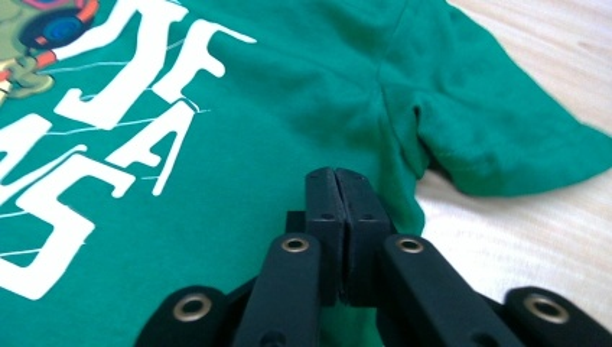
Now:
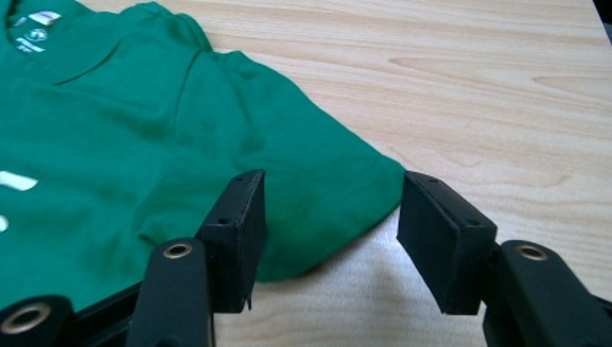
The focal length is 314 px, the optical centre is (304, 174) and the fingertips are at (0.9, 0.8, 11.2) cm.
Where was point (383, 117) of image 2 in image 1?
[570, 94]
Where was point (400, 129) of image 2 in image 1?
[589, 110]
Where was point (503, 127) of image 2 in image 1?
out of view
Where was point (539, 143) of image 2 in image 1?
out of view
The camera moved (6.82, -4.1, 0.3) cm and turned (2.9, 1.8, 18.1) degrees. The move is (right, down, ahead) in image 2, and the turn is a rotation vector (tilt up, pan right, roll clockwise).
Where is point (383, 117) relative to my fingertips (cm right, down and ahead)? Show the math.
Same point in image 1: (570, 94)
Lens distortion: small
Corrected for the turn = (570, 94) rotated by (-2.9, -1.8, -18.1) degrees = (516, 39)
Shift in x = 516 − 383 = 133 px
Pixels from centre = 516 − 304 = 212 px
Depth = (focal length × move right − pixels from centre × move ahead) / shift = (314 × 6.82 − 212 × 0.3) / 133 = (2141.48 − 63.6) / 133 = 2077.88 / 133 = 15.6 cm
Right of the camera = (x − centre x) × depth / focal length = (383 − 304) × 15.6 / 314 = 3.9 cm
Down from the camera = (y − centre y) × depth / focal length = (117 − 174) × 15.6 / 314 = -2.8 cm
From the fingertips = (right, down, depth) − fingertips = (3.9, -2.8, 15.6) − (0.9, 0.8, 11.2) = (3.0, -3.6, 4.4) cm
Between the fingers? no
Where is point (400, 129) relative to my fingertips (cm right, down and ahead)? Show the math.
Same point in image 1: (589, 110)
Lens distortion: small
Corrected for the turn = (589, 110) rotated by (-2.9, -1.8, -18.1) degrees = (538, 48)
Shift in x = 538 − 400 = 138 px
Pixels from centre = 538 − 304 = 234 px
Depth = (focal length × move right − pixels from centre × move ahead) / shift = (314 × 6.82 − 234 × 0.3) / 138 = (2141.48 − 70.2) / 138 = 2071.28 / 138 = 15.0 cm
Right of the camera = (x − centre x) × depth / focal length = (400 − 304) × 15.0 / 314 = 4.6 cm
Down from the camera = (y − centre y) × depth / focal length = (129 − 174) × 15.0 / 314 = -2.1 cm
From the fingertips = (right, down, depth) − fingertips = (4.6, -2.1, 15.0) − (0.9, 0.8, 11.2) = (3.7, -2.9, 3.8) cm
Between the fingers? no
